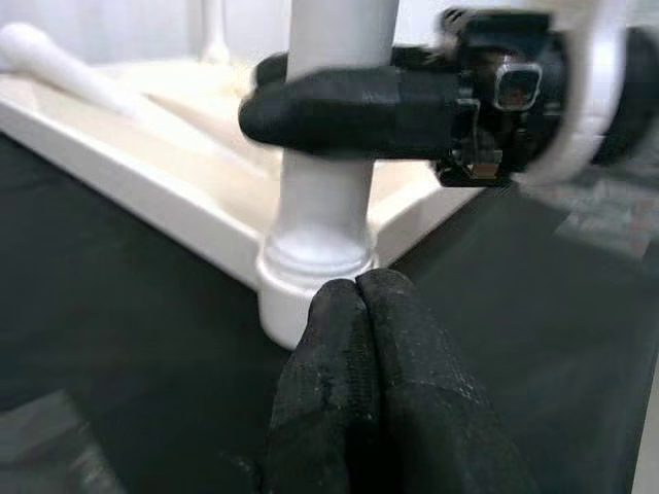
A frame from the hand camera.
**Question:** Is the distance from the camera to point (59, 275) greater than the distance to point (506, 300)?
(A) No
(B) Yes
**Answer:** (A) No

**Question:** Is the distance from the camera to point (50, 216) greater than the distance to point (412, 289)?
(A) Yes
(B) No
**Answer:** (A) Yes

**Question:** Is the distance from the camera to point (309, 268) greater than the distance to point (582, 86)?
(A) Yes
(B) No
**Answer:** (A) Yes

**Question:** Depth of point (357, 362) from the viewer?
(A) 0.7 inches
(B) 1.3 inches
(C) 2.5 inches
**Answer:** (C) 2.5 inches

